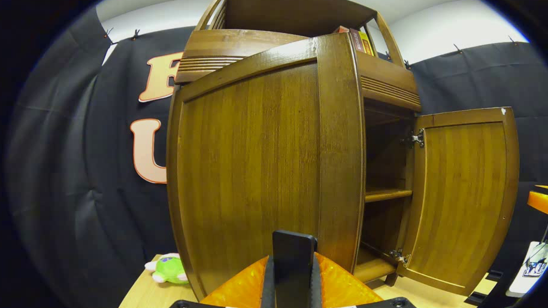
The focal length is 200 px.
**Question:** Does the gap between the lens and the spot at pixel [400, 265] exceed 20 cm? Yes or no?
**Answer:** yes

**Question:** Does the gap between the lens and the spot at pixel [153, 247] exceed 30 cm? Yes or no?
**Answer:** yes

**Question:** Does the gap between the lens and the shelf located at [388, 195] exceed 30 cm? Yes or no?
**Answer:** yes

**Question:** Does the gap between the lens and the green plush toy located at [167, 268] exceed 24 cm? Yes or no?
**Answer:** yes

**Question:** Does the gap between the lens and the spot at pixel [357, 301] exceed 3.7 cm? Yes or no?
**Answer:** yes

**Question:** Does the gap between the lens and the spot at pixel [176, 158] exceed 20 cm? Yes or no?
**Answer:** yes

